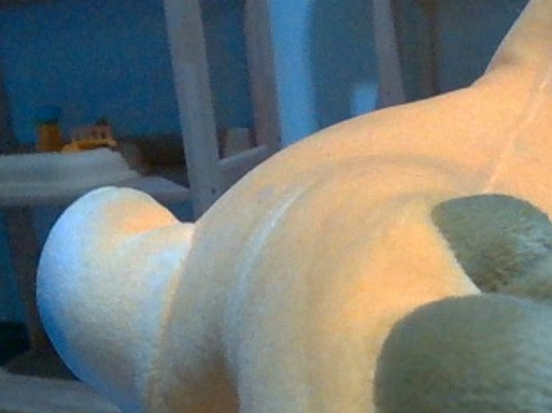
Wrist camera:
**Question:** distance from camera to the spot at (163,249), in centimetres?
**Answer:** 15.2 cm

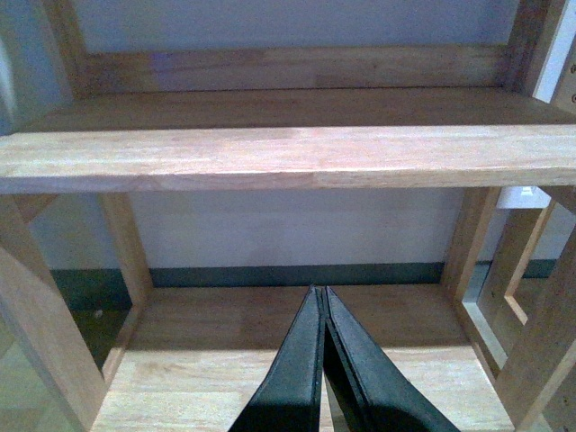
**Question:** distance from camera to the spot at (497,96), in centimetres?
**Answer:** 48.3 cm

